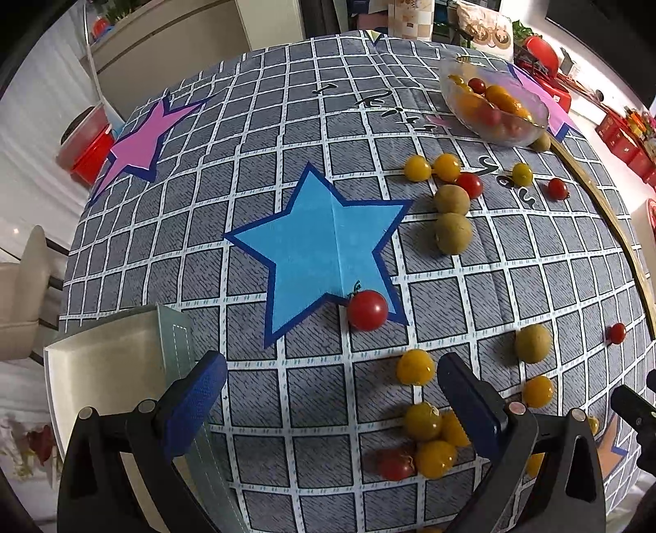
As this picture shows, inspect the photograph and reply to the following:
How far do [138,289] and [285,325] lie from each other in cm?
13.7

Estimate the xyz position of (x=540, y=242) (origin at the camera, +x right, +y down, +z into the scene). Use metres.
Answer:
(0.169, -0.030, 0.150)

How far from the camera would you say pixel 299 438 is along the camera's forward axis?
12.8 centimetres

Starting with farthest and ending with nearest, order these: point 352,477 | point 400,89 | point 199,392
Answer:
point 400,89, point 352,477, point 199,392

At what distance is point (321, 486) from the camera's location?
0.12 metres

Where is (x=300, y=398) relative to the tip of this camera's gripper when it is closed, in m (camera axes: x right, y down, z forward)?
(-0.017, 0.035, 0.005)

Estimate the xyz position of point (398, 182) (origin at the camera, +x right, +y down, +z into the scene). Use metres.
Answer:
(0.051, -0.073, 0.176)

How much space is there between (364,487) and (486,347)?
4.54 inches

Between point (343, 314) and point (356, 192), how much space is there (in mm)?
89

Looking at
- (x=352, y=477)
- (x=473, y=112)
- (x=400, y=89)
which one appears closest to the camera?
(x=352, y=477)

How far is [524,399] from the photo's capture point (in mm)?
115

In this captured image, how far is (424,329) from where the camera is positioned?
0.14 metres

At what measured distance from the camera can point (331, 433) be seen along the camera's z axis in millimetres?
127

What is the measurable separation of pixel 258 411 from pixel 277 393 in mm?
18

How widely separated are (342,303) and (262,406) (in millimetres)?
81

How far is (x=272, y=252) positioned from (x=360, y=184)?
82mm

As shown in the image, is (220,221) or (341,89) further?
(341,89)

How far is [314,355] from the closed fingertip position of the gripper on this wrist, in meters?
0.02

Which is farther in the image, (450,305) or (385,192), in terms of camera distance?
(385,192)

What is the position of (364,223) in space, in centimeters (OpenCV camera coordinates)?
(2.3, -3.8, 16.7)

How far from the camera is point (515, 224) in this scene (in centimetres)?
15.6

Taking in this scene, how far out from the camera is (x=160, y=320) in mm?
121

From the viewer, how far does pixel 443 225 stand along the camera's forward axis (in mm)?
141

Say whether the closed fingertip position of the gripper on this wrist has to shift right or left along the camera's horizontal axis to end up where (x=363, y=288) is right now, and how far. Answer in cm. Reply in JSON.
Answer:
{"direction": "right", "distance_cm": 2.0}

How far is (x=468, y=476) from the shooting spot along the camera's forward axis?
0.351 feet

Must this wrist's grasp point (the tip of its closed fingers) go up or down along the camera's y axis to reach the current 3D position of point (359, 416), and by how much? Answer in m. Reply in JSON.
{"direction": "down", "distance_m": 0.044}

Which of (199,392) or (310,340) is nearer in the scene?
(199,392)
